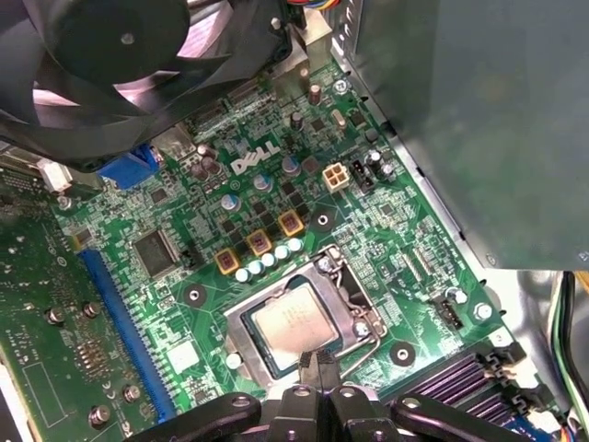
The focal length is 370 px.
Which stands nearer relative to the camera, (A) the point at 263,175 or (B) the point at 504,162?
(B) the point at 504,162

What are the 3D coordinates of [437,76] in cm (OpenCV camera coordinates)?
(5.2, -5.4, 13.2)

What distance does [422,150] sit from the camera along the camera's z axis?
17.9 centimetres

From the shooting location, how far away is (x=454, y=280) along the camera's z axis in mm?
178

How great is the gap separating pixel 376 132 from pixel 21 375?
176mm

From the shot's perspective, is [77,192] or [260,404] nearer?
[260,404]

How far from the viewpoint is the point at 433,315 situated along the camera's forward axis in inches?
6.96

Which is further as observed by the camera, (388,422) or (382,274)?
(382,274)

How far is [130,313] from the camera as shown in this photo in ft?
0.613

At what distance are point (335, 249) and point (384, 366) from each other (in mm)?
61

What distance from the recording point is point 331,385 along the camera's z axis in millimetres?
122

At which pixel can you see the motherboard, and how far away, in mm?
[368,250], 183 mm

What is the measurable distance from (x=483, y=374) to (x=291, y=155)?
0.140 meters

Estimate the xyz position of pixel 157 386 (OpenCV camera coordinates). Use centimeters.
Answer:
(-6.7, 7.8, 17.6)

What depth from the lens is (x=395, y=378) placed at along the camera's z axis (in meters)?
0.174

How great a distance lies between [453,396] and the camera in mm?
166

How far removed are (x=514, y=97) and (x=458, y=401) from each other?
13.5 centimetres

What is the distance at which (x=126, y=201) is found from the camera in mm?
194
